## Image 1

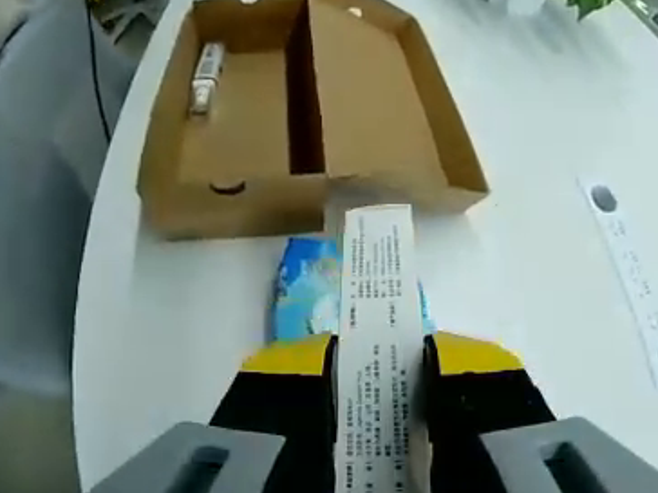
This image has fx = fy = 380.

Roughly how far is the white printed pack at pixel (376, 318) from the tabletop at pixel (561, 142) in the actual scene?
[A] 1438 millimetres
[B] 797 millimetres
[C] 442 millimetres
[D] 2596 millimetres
[C] 442 millimetres
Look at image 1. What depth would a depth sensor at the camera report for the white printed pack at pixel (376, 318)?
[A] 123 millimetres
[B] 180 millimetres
[A] 123 millimetres
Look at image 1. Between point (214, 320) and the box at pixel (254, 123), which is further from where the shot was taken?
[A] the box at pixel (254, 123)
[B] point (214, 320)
[A] the box at pixel (254, 123)
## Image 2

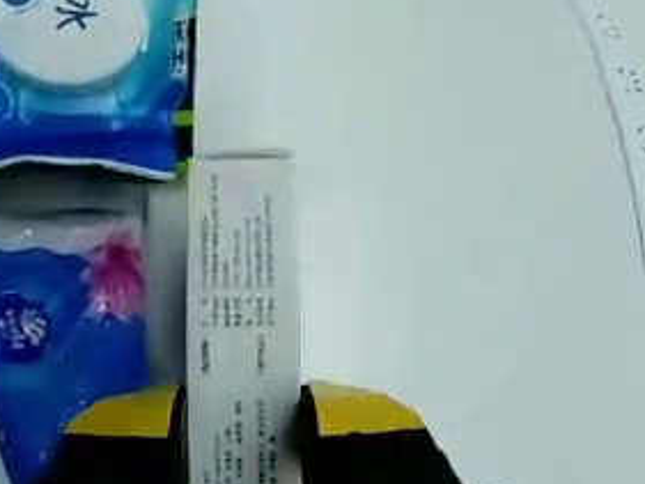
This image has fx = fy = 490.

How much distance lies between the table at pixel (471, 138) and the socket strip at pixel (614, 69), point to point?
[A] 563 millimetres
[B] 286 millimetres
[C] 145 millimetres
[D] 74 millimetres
[C] 145 millimetres
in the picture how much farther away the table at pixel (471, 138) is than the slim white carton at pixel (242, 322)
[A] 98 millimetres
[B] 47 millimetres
[A] 98 millimetres
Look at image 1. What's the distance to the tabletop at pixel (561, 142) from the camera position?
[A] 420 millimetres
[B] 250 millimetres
[A] 420 millimetres
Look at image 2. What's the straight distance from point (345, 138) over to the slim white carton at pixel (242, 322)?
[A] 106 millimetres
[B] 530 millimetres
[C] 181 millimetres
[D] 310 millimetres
[A] 106 millimetres
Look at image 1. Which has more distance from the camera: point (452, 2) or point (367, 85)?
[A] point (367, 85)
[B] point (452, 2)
[B] point (452, 2)
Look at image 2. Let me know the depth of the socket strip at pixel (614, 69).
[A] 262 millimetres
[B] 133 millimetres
[A] 262 millimetres
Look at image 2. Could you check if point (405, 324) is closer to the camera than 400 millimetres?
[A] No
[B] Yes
[B] Yes
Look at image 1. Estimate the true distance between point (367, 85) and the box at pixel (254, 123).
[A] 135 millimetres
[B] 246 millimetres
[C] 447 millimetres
[A] 135 millimetres
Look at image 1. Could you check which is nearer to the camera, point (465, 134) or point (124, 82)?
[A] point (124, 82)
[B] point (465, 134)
[B] point (465, 134)
